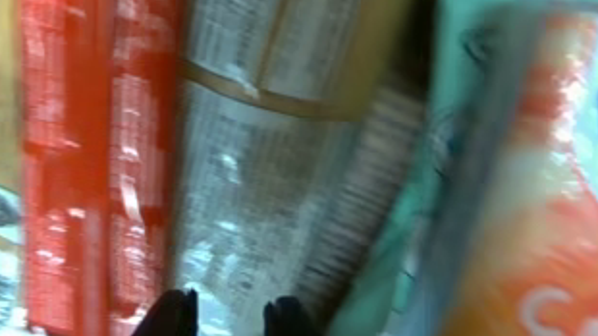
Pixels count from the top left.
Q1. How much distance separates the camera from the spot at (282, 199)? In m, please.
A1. 0.118 metres

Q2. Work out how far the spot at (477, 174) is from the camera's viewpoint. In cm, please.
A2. 9.6 centimetres

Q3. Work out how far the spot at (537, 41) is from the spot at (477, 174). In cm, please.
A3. 2.1 centimetres

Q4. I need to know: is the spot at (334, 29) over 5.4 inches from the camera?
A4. no

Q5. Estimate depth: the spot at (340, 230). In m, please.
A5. 0.150 metres

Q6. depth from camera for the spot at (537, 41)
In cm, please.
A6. 8.7 centimetres

